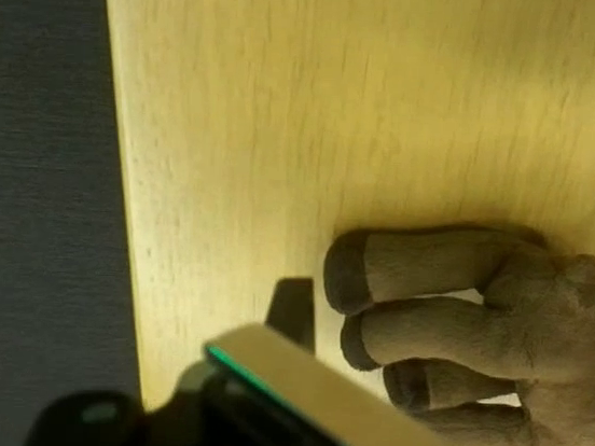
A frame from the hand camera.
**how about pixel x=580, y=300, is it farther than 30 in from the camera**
no

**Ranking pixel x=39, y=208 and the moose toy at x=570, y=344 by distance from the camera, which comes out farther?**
pixel x=39, y=208

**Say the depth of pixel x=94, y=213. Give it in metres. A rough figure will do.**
1.34 m

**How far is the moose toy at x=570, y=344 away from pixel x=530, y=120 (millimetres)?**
90 mm

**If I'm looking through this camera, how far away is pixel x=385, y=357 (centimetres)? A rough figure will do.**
34 cm

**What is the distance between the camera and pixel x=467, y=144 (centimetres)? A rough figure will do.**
32 cm

